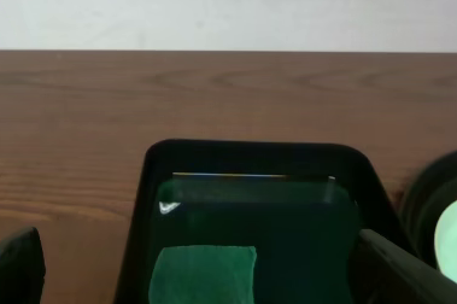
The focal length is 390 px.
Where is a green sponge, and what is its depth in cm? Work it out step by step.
Pixel: (200, 288)
Endpoints: (150, 285), (252, 285)
Span in the image = 252 - 150 = 102 px
Real span ≈ 6.3 cm
Depth = focal length * real span / span in the image = 390 * 6.3 / 102 = 24.1 cm
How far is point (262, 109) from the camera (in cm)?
47.0
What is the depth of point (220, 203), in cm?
33.5
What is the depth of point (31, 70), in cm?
55.1
